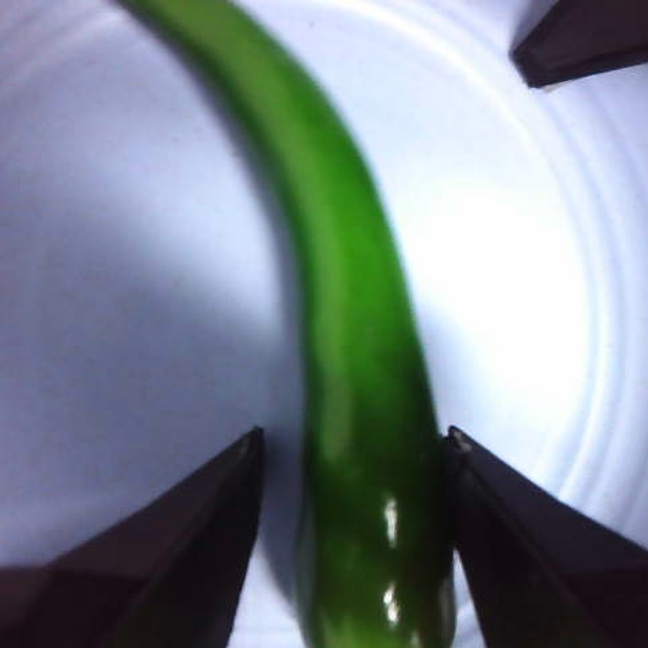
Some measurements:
| left/right shift for the pepper at x=375, y=550 (mm) | right: 4 |
| end effector line-up move for the plate at x=108, y=300 (mm) | left: 59, then up: 26 |
| the plate at x=108, y=300 ahead of fingertips along the approach axis (mm) | 25 |
| the pepper at x=375, y=550 height off gripper centerline, wrist view (mm) | down: 11 |
